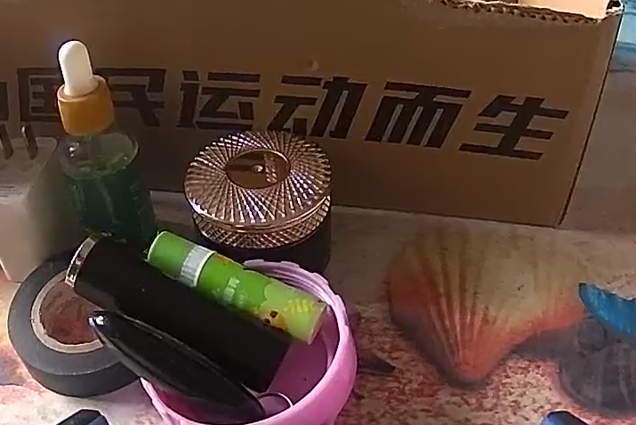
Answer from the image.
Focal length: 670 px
If I want a cropped picture showing the gold-lidded jar without the green dropper bottle seen at (100, 155), should I cut from the right or left side?
Left
Imagine arms parked at each side of the frame. Which arm, right or left, would need to stretch less to reach the black tape roll?
Left
Suppose the pink lid stays put and the white plug charger gets nudged toward it. Seen from the camera, does the white plug charger slide left or right?
Right
Is it untrue that the black tape roll is not right of the green tube?
No
If I tell a helper to swap the green tube with the green dropper bottle seen at (100, 155), in which direction would they carry the green tube across the image, left or right?
Left
